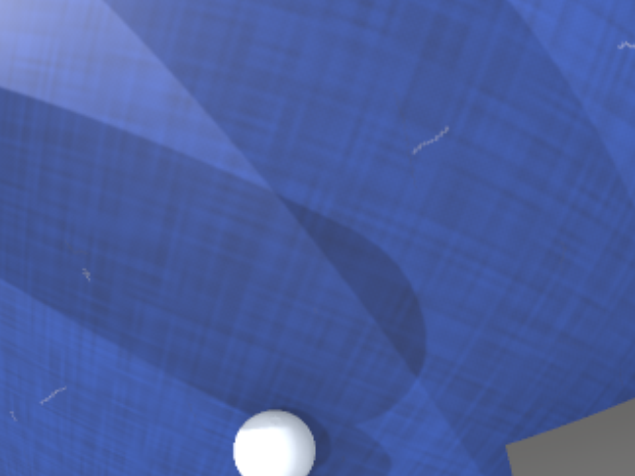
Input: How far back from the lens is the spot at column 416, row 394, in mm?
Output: 140 mm from the camera.
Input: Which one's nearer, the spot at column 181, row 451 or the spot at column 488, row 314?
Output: Should be the spot at column 488, row 314.
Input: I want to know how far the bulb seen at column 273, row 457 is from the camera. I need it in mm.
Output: That's 125 mm.
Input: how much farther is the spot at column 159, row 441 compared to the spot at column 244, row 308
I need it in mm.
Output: The spot at column 159, row 441 is farther by 23 mm.
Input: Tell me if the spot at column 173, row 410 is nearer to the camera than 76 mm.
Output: No.
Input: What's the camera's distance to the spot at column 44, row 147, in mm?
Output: It's about 126 mm away.
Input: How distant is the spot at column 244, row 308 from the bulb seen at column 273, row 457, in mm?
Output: I'd say 45 mm.
